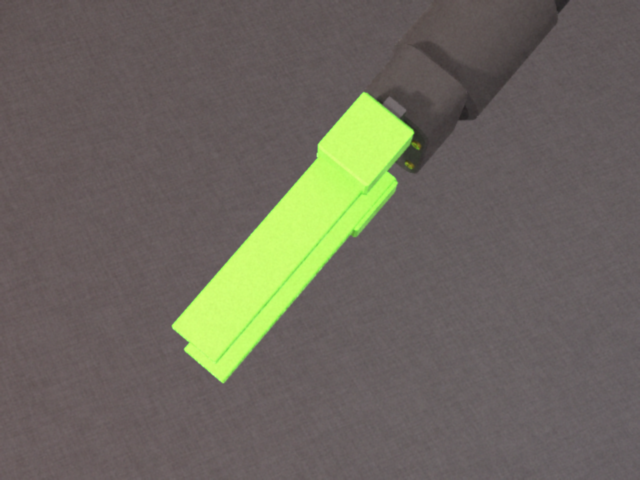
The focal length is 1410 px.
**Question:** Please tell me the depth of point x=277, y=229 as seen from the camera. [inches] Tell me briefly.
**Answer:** Judging by eye, point x=277, y=229 is 22.9 inches from the camera.

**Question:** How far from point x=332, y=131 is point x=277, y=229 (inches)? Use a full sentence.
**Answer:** Taking depth into account, point x=277, y=229 and point x=332, y=131 are 1.8 inches apart.

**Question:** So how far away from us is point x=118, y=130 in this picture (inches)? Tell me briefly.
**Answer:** The camera sees point x=118, y=130 at a depth of 42.8 inches.

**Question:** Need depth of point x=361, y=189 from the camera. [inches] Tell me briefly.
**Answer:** In camera coordinates, point x=361, y=189 has a depth of 23.0 inches.

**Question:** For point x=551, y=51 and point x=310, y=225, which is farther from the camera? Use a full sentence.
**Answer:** Comparing how far point x=551, y=51 and point x=310, y=225 are from the camera, the farther is point x=551, y=51.

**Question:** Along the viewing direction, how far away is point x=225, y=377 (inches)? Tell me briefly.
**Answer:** In camera coordinates, point x=225, y=377 has a depth of 25.3 inches.

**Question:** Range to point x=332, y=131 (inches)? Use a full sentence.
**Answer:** Seen from the camera, point x=332, y=131 lies at a depth of 22.8 inches.

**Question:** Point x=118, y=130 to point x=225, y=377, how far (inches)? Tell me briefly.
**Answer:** The distance from point x=118, y=130 to point x=225, y=377 is 19.0 inches.

